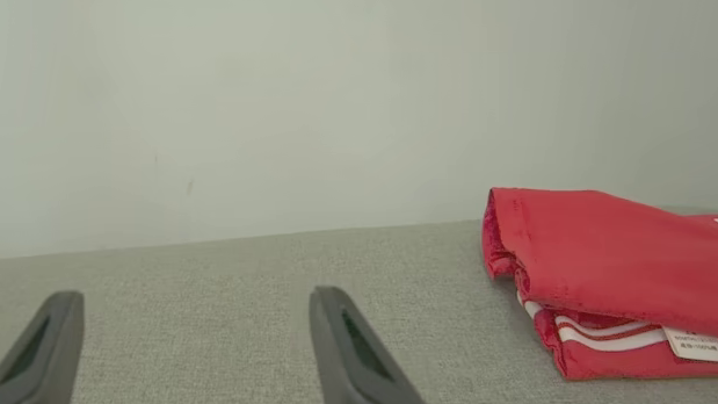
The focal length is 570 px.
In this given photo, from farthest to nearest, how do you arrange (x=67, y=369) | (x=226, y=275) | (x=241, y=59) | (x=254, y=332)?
(x=241, y=59) > (x=226, y=275) > (x=254, y=332) > (x=67, y=369)

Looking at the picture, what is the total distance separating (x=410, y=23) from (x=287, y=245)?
10.56 inches

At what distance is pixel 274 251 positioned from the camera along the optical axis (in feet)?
1.45

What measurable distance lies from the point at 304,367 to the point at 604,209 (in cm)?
22.9

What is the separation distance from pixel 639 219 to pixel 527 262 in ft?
0.34

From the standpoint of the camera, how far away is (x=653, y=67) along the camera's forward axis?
0.64 meters

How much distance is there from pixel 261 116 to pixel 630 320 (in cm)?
40.2

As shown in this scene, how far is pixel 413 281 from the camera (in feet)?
1.28

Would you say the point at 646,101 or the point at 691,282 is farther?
the point at 646,101

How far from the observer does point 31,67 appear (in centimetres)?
56.2

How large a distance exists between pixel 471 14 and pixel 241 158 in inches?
10.15

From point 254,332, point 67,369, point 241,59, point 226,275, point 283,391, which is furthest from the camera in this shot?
point 241,59

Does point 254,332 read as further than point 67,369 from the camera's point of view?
Yes

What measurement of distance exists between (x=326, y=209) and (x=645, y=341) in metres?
0.38

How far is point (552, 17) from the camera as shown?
2.008ft

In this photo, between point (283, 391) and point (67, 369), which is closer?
point (67, 369)

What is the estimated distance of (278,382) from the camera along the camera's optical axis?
28.8 centimetres

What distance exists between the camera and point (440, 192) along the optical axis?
2.145ft

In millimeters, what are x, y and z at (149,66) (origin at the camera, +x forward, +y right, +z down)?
(578, -214, -142)

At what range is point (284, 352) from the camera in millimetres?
312

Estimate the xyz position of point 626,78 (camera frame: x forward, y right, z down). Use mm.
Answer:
(637, 250, -114)

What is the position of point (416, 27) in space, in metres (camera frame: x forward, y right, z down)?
(0.599, 0.051, -0.164)

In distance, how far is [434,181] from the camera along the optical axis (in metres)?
0.65
